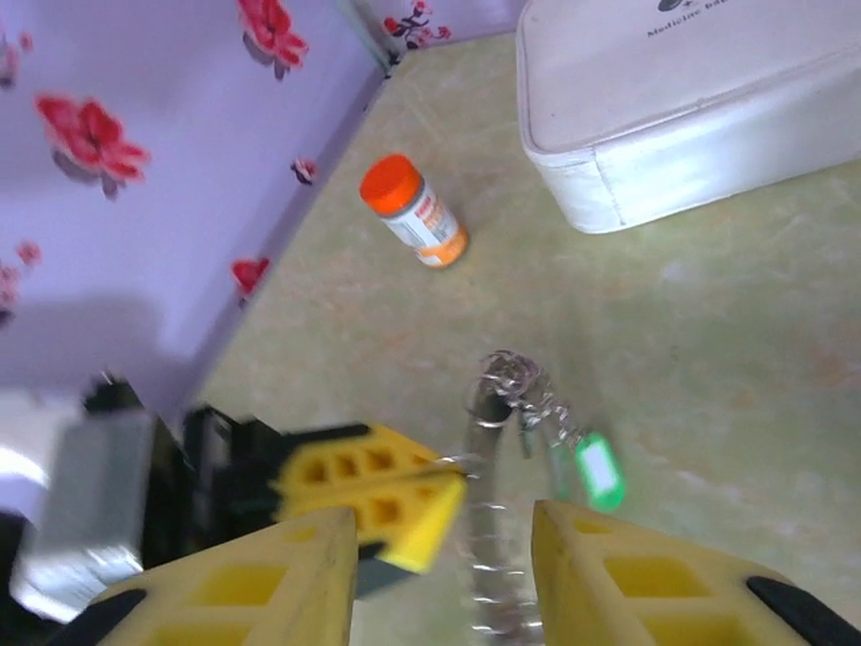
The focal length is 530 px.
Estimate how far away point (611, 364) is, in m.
0.38
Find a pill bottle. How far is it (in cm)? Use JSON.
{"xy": [393, 189], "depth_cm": 42.9}
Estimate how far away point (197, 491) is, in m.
0.19
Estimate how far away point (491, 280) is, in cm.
47.2
